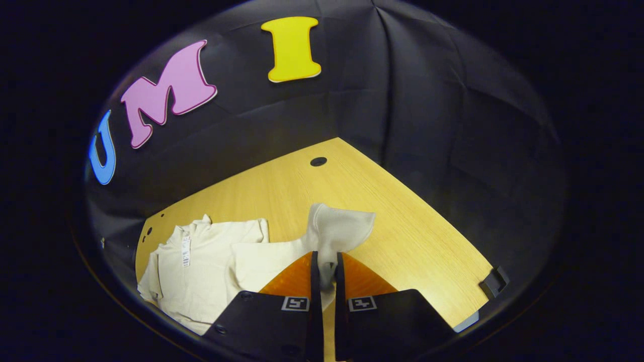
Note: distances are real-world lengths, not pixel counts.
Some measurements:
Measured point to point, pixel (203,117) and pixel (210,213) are 33.7 centimeters apart.
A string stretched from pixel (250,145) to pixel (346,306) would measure 57.4 centimeters.
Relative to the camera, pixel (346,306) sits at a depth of 6.0 centimeters.
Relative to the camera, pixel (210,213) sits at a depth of 40.2 centimeters.
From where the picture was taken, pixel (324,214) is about 17.8 centimeters away.
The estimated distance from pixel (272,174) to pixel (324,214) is 36.8 centimeters.
